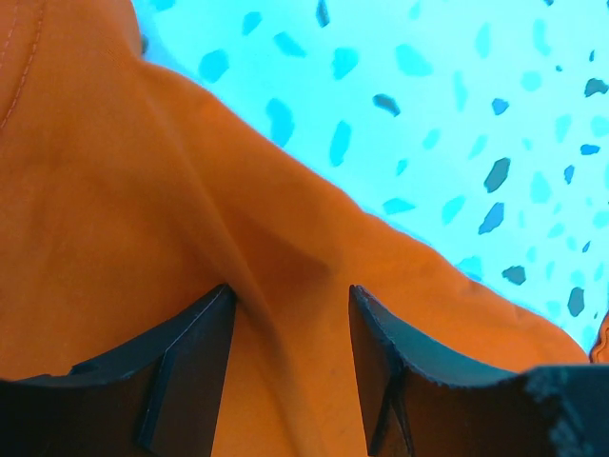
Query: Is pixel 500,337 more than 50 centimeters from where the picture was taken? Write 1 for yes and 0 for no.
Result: 0
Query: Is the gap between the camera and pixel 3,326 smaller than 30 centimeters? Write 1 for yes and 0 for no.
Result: 1
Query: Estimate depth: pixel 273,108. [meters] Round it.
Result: Close to 0.14 meters.
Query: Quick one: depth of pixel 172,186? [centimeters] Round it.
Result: The camera is 13 centimeters from pixel 172,186.
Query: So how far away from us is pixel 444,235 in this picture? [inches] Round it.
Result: Close to 7 inches.
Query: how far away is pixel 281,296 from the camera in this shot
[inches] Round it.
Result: 6 inches or so.
